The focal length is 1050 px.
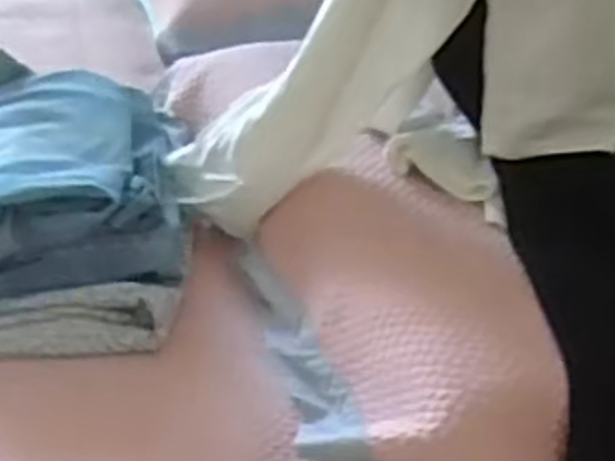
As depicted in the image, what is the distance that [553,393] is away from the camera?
65.9 cm

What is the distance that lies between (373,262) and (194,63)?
36.4cm

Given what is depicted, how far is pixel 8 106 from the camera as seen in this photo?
3.016ft

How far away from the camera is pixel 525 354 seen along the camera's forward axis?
677 millimetres

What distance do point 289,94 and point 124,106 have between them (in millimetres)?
216

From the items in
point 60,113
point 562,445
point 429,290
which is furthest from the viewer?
point 60,113

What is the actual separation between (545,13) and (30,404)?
459 millimetres

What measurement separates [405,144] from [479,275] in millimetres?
155

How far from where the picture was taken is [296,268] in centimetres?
79.2

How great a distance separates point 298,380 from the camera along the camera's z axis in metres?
0.74

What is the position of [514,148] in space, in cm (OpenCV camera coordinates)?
(15.7, -6.3, 80.9)

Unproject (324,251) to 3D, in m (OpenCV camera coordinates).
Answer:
(0.012, 0.016, 0.778)

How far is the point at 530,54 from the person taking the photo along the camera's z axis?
0.78 m

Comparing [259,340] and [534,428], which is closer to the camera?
[534,428]

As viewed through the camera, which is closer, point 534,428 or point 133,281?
point 534,428

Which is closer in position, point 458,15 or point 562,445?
point 562,445

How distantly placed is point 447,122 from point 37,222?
0.36 m

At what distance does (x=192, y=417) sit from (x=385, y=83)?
27.8 cm

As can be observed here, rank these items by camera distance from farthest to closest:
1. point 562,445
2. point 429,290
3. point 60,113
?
point 60,113
point 429,290
point 562,445

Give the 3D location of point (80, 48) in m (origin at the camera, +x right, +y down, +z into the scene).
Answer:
(-0.264, -0.211, 1.204)

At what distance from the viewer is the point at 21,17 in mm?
1295

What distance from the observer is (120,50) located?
1.21 meters

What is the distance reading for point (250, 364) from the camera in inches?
29.74
